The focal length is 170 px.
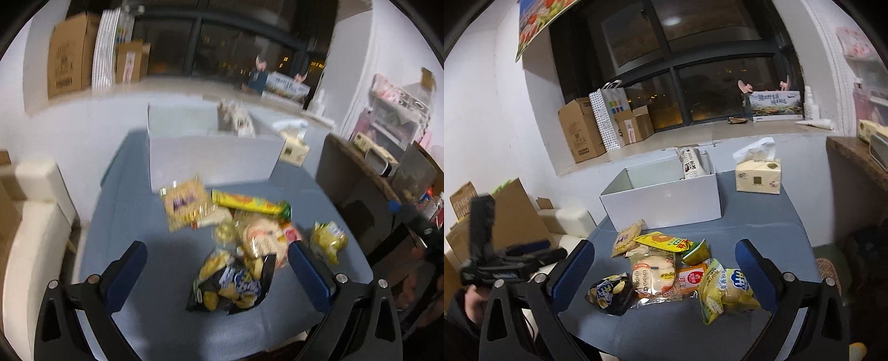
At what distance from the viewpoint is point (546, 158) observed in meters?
0.879

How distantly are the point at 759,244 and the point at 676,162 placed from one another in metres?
0.361

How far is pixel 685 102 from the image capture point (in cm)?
100.2

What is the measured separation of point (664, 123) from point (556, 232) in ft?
3.745

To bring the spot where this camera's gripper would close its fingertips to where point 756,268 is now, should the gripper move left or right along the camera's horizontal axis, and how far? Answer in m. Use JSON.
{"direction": "right", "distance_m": 0.049}

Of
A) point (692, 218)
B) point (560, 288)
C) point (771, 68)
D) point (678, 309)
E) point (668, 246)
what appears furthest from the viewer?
point (771, 68)

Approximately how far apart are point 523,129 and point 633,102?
82.9 cm

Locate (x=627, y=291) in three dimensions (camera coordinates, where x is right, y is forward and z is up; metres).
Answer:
(-0.057, 0.240, -0.161)

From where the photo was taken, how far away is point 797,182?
1.687 ft

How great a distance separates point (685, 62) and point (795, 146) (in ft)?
2.694

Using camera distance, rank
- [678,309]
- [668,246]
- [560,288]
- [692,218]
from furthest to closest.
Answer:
[692,218] > [668,246] > [678,309] > [560,288]

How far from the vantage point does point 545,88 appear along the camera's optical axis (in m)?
0.775

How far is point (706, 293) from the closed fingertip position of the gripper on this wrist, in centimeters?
12.6

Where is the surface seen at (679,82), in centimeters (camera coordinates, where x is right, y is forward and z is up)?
(11.2, 94.4, 71.5)

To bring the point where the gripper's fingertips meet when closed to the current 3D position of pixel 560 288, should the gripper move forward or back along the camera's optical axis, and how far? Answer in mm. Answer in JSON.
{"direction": "back", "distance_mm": 67}

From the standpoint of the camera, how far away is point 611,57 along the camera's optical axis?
1.000m

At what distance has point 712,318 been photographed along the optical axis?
0.538 ft

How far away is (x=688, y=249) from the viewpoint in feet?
0.993

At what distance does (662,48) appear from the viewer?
82.6 cm

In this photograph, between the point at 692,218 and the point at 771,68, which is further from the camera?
the point at 771,68

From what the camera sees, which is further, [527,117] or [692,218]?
[527,117]

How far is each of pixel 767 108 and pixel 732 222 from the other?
672 mm

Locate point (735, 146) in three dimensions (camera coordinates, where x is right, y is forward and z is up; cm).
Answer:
(25.5, 54.6, 16.0)

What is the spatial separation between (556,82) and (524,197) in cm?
82.9

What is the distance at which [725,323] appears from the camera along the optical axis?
0.594ft

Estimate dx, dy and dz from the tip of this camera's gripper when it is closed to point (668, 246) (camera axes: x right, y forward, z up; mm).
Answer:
(9, 183, -67)
